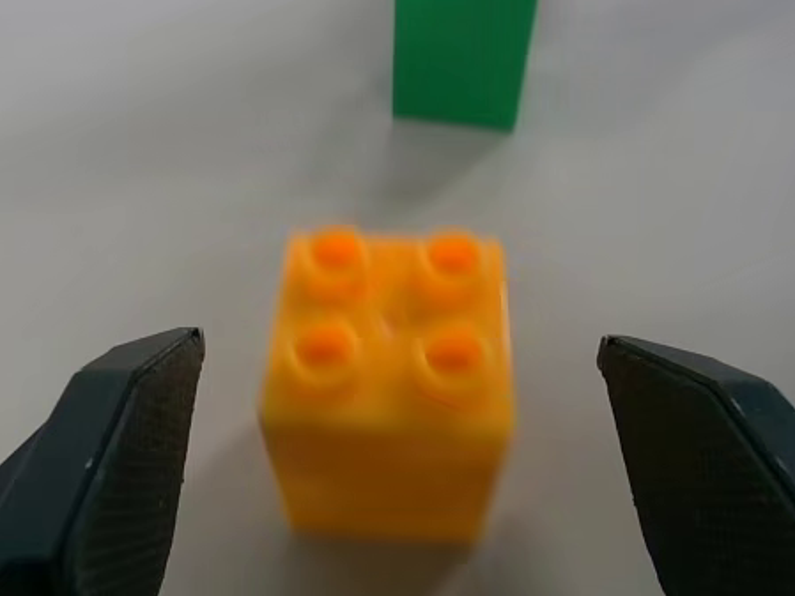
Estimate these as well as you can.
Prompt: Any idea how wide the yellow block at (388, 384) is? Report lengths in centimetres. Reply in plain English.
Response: The breadth of the yellow block at (388, 384) is about 2.9 centimetres.

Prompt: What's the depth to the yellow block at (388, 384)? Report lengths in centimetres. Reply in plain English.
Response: The distance from the camera to the yellow block at (388, 384) is 8.5 centimetres.

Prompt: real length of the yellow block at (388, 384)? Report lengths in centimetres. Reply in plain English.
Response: The overall length of the yellow block at (388, 384) works out to 4.5 centimetres.

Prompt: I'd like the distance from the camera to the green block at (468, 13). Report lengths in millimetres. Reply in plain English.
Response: From where the picture was taken, the green block at (468, 13) is about 148 millimetres away.

